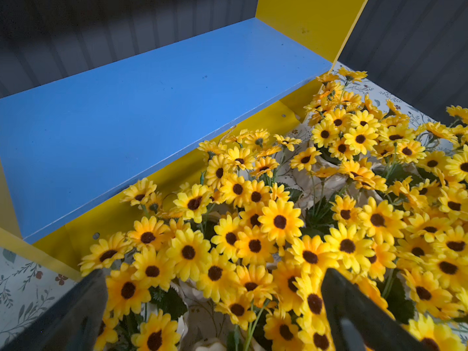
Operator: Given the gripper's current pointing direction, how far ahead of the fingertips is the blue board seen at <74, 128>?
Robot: 188mm
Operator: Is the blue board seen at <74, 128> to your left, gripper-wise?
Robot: Yep
